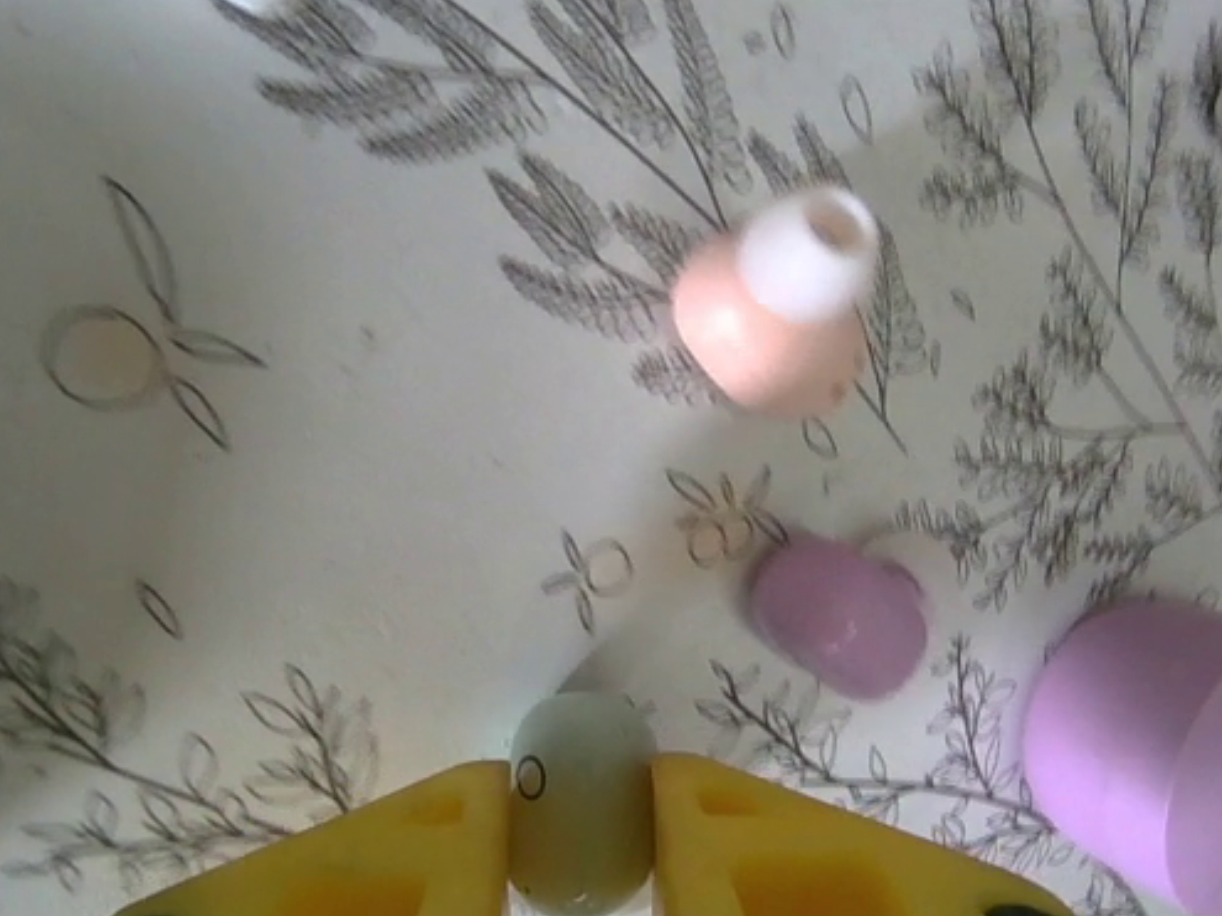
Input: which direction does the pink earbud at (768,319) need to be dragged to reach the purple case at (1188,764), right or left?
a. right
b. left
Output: a
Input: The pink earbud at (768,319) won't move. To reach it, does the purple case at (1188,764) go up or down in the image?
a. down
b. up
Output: b
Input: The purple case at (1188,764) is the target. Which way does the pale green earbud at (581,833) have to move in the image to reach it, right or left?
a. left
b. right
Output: b
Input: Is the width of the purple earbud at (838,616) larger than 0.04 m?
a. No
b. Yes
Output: a
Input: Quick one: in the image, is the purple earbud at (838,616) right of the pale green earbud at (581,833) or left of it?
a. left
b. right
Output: b
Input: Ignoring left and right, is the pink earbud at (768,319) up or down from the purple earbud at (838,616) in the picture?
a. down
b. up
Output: b
